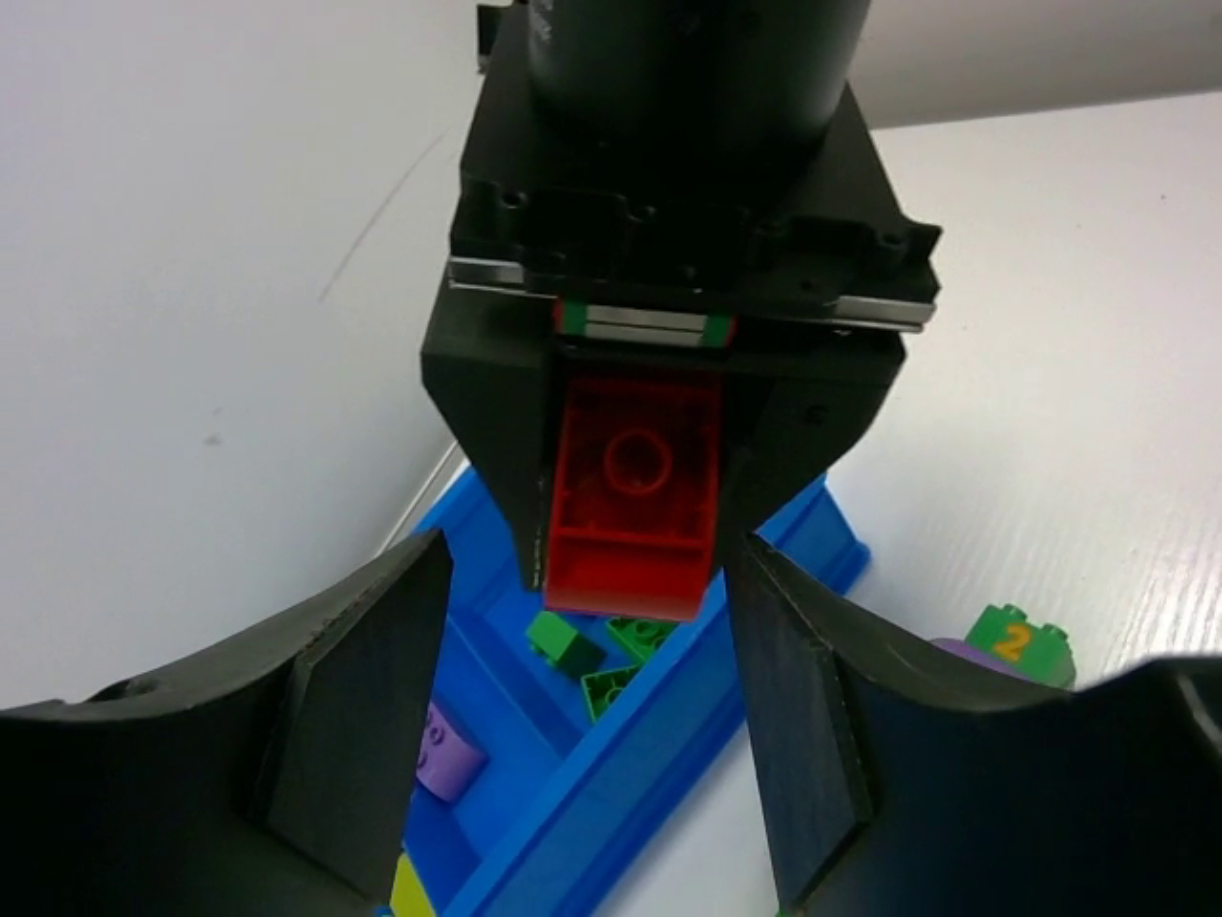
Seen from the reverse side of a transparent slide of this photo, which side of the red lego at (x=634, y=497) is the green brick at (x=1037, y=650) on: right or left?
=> left
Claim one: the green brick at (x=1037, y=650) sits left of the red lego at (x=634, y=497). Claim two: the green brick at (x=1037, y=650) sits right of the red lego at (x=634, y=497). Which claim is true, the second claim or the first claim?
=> the second claim
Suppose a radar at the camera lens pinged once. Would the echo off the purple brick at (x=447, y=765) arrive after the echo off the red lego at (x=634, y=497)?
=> yes
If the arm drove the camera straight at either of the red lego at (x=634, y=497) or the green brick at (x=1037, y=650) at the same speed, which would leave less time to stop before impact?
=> the red lego
